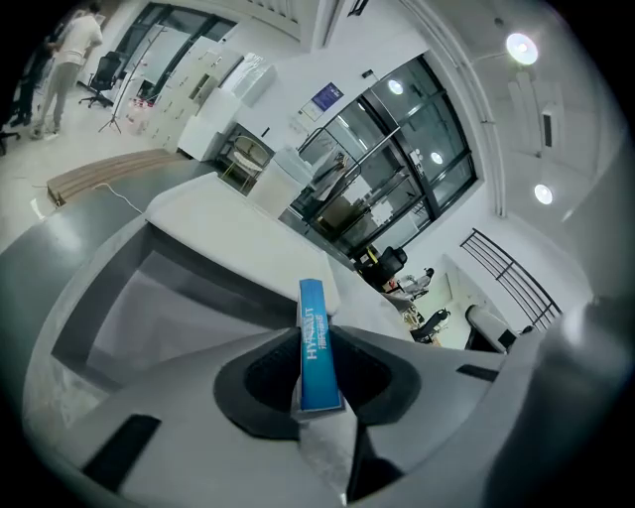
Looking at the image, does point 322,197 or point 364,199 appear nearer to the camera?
point 322,197

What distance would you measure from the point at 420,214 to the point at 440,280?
2.839 meters

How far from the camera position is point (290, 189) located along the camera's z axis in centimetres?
27.3

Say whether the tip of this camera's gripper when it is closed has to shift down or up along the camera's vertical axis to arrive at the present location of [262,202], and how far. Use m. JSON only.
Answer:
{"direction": "up", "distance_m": 0.156}

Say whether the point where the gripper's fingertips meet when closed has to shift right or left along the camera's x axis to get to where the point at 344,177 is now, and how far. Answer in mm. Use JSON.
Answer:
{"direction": "right", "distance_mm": 569}

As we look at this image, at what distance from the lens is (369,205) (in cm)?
306.8

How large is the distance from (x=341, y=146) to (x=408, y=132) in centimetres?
153.6

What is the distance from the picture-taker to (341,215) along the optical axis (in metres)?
3.153

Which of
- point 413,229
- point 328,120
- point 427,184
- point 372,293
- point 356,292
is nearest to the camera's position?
point 356,292

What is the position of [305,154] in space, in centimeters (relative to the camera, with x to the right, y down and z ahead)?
(-15.4, -170.4, 225.8)

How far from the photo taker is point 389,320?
579 mm

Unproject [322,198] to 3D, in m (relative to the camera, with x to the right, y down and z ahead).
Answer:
(0.141, -0.903, 2.332)

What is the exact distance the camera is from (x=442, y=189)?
9.662 feet

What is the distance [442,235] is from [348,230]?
2683mm

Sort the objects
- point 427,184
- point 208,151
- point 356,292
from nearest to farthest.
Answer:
point 356,292 < point 208,151 < point 427,184

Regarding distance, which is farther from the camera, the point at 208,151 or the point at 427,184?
the point at 427,184

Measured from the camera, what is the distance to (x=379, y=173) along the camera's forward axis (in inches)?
104.57

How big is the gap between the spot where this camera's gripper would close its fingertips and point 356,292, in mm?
441

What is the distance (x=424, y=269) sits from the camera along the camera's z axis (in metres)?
4.076

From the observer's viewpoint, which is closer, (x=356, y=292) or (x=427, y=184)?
(x=356, y=292)

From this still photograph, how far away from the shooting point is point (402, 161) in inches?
98.41

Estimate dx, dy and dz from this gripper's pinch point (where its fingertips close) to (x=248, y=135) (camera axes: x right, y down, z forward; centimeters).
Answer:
(-88.6, -165.3, 148.6)

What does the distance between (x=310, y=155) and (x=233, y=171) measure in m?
1.273

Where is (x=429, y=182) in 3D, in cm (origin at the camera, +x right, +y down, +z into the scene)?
(269.9, -170.9, 280.7)

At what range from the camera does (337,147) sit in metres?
2.113

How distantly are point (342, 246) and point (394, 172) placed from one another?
80.47 inches

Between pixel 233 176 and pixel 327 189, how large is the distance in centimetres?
149.5
